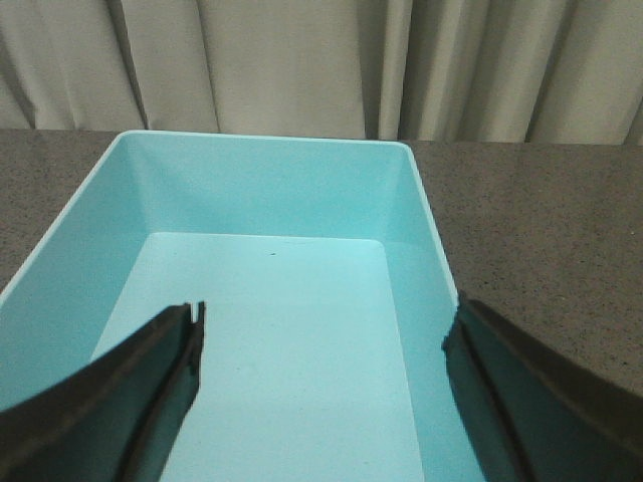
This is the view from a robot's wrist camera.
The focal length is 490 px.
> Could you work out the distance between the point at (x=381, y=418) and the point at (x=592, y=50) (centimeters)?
Approx. 51.7 cm
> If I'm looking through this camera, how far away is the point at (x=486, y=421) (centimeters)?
Approx. 9.4 cm
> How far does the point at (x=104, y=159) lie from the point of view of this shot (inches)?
Approx. 14.4 in
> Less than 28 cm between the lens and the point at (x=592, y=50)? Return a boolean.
False
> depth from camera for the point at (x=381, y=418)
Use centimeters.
Approx. 31.7 cm
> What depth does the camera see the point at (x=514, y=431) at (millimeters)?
Approx. 85 mm
